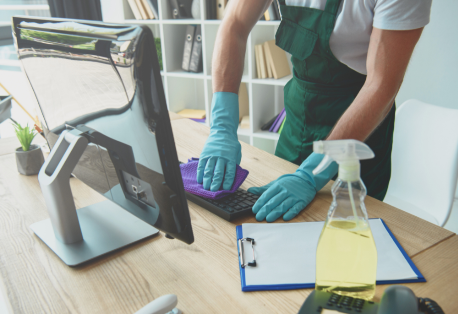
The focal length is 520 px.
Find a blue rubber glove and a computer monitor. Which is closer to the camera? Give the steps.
Blue rubber glove: at (221, 144), depth ≈ 136.0 cm
Computer monitor: at (103, 134), depth ≈ 92.5 cm
Comparison: 92.5 < 136.0
Answer: computer monitor
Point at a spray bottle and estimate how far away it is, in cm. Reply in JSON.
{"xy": [346, 225], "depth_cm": 78.1}
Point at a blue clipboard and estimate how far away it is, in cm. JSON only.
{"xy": [311, 285], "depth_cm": 89.6}
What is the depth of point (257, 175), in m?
1.35
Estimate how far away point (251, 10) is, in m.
1.59
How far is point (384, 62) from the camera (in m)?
1.21
